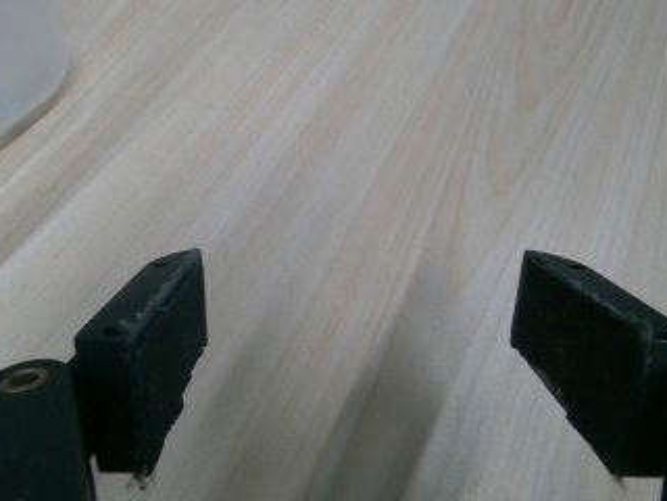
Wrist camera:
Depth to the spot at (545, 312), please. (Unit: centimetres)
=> 8.9 cm
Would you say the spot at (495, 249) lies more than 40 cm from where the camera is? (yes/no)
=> No
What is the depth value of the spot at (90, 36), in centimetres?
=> 16.6 cm
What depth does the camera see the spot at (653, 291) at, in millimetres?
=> 149 mm
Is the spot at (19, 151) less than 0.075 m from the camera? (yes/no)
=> No
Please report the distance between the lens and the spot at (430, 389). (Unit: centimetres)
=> 12.8 cm
